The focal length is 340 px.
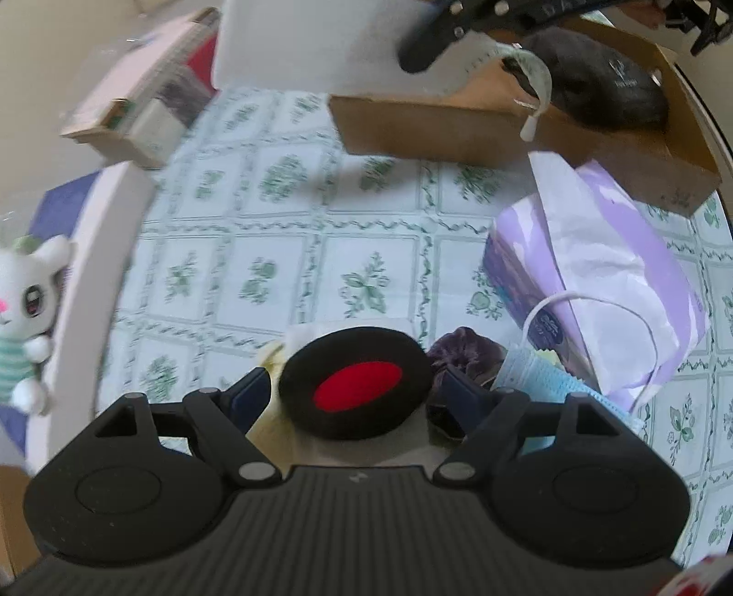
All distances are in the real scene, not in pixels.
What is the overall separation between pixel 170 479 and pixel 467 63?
221 mm

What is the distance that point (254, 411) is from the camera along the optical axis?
0.118 m

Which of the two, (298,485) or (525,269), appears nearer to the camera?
(298,485)

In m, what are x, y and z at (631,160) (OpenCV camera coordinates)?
(0.195, -0.093, 0.172)

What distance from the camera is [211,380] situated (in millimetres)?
238

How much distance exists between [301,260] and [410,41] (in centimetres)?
16.9

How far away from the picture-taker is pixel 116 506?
1.58 inches

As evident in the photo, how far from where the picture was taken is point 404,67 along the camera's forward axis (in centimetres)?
15.1

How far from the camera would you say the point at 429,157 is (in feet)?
0.839

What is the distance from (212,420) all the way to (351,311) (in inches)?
6.34

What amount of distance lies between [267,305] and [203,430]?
0.596ft

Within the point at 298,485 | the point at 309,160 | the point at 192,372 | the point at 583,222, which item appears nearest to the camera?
the point at 298,485

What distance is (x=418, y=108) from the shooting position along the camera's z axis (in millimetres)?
207

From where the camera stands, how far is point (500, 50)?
0.467 ft

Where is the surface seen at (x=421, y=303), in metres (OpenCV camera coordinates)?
(0.042, 0.008, 0.222)

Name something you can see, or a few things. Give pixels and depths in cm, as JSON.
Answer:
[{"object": "open brown cardboard box", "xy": [458, 133], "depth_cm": 21.9}, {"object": "worktop", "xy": [284, 256], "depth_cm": 25.8}, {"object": "dark purple velvety scrunchie", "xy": [467, 355], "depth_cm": 18.0}, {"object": "dark grey soft pouch", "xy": [600, 82], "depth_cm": 20.6}, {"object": "pale blue pleated face mask", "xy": [541, 372], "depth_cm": 13.2}]

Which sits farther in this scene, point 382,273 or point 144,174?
point 144,174

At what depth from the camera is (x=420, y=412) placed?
0.168 meters
